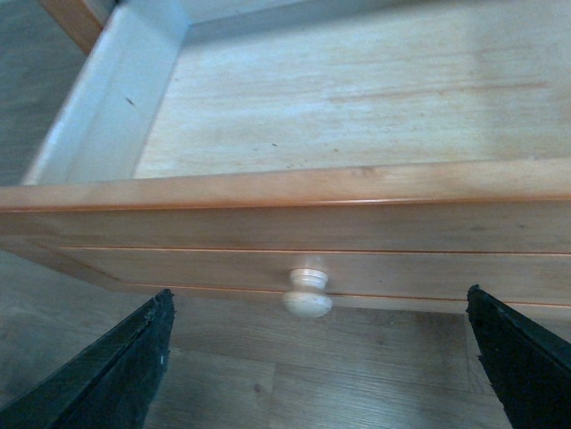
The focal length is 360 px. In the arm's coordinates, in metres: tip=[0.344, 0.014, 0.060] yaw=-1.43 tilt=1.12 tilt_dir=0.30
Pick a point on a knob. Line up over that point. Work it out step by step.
Knob: pixel (308, 293)
Spot straight below the gripper: (392, 409)
Gap right in the picture: about -0.016 m
Gap up in the picture: about 0.024 m
Picture right, in the arm's axes = (cos(yaw), sin(yaw)) = (cos(-1.43), sin(-1.43)) = (0.140, -0.990)
Picture up, in the arm's axes = (-sin(yaw), cos(yaw)) = (0.990, 0.140)
Move = gap right * picture right + gap up * picture up = -0.016 * (0.140, -0.990) + 0.024 * (0.990, 0.140) = (0.022, 0.019) m
Goal = tip + move = (0.344, 0.014) + (0.022, 0.019) = (0.366, 0.033) m
Distance to move = sqrt(0.022^2 + 0.019^2) = 0.029 m
Lined up to begin with (within 0.02 m)? 0.029 >= 0.02, so no
